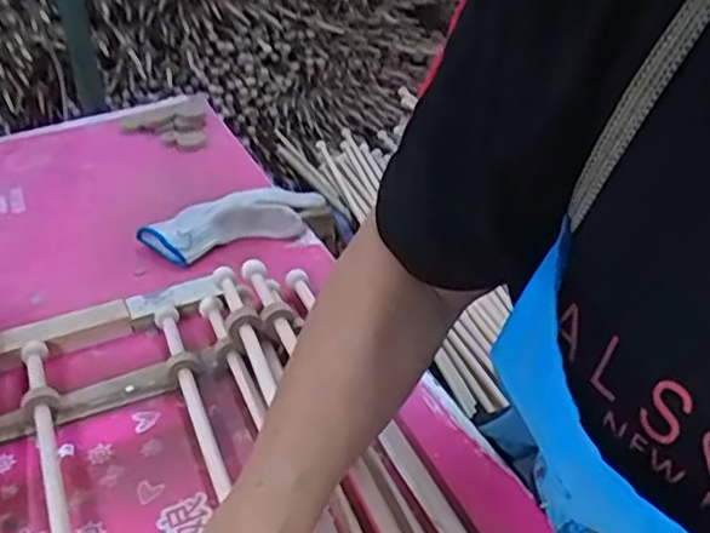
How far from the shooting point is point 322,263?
673mm

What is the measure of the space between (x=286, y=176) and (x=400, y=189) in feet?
4.66

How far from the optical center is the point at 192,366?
533mm

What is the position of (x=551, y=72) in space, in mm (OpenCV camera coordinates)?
(73, -72, 270)

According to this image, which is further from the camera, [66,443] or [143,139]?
[143,139]

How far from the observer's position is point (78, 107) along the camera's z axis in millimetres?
1482

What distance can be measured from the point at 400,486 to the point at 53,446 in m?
0.24

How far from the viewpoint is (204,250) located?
2.232 ft

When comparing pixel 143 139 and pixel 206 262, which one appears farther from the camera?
pixel 143 139

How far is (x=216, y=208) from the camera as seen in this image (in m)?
0.70

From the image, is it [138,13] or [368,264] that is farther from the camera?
[138,13]

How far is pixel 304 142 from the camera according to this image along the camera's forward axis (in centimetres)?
176.0

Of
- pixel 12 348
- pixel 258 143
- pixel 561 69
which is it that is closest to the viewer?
pixel 561 69

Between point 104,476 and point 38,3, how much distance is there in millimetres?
1297

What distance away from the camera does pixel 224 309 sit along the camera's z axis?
608mm

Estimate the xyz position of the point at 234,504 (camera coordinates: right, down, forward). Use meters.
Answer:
(-0.060, 0.118, 0.360)

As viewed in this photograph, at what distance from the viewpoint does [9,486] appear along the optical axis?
47.3cm

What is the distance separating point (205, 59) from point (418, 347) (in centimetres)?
133.0

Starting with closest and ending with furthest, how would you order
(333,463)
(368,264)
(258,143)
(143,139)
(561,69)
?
(561,69) < (333,463) < (368,264) < (143,139) < (258,143)

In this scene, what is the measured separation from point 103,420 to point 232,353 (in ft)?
0.33

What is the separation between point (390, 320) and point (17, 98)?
53.24 inches

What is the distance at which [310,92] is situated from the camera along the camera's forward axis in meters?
1.73

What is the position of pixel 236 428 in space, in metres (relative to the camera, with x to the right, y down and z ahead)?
(-0.082, 0.113, 0.507)
